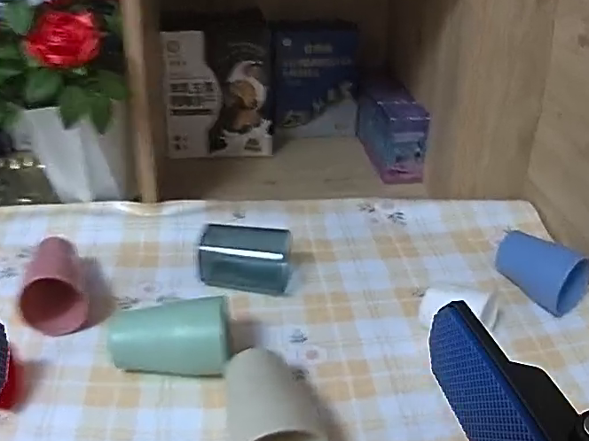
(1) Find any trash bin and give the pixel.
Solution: No trash bin in this image.
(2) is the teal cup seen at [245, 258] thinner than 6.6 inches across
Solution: Yes.
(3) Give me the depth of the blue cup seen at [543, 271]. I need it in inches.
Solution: 20.0
